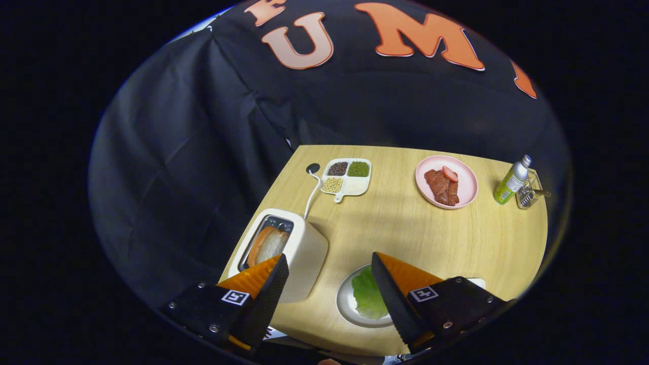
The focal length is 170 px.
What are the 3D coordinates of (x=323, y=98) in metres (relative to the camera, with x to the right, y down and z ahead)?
(-0.029, -0.453, 0.621)

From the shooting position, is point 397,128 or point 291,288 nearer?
point 291,288

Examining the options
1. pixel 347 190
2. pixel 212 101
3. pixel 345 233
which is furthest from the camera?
pixel 212 101

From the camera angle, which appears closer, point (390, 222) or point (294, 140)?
point (390, 222)

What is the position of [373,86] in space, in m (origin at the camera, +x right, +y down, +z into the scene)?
(0.154, -0.411, 0.460)

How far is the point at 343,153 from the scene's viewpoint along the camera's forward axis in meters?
0.627

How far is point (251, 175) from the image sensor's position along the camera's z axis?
0.900 metres

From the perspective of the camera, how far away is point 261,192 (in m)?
0.980

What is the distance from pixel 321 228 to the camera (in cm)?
43.8

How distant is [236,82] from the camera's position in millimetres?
594

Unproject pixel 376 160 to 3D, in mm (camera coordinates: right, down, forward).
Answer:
(161, -114, 553)

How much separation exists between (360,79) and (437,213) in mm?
549

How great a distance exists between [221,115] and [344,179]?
74.7cm

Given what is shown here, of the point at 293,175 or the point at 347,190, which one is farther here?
the point at 293,175

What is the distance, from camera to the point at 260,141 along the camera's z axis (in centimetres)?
85.3

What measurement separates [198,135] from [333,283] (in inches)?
35.20

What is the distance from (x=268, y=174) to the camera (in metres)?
0.976

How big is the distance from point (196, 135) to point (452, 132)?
1.105 metres

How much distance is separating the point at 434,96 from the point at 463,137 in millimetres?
209

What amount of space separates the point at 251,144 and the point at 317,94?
0.469 meters

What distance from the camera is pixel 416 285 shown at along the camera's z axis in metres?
0.078

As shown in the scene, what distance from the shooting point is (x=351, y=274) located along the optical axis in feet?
1.014

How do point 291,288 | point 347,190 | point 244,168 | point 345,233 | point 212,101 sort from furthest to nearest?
point 244,168, point 212,101, point 347,190, point 345,233, point 291,288
